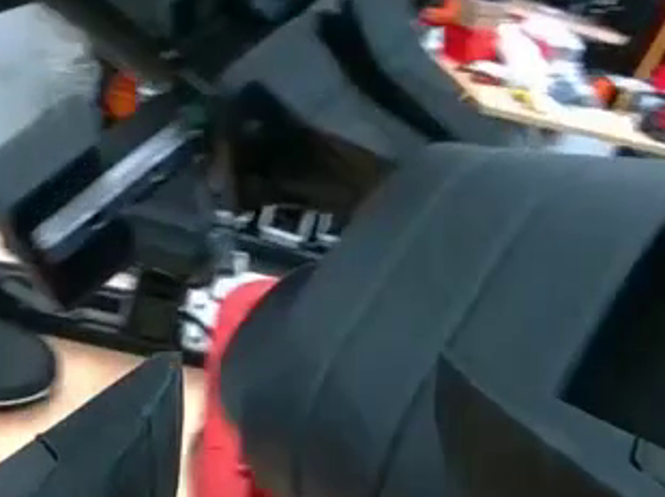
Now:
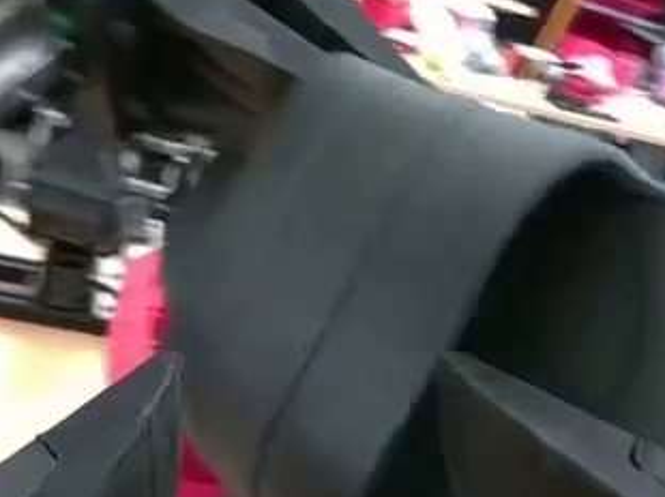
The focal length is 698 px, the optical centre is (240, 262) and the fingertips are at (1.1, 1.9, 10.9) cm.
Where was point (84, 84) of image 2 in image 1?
[207, 161]
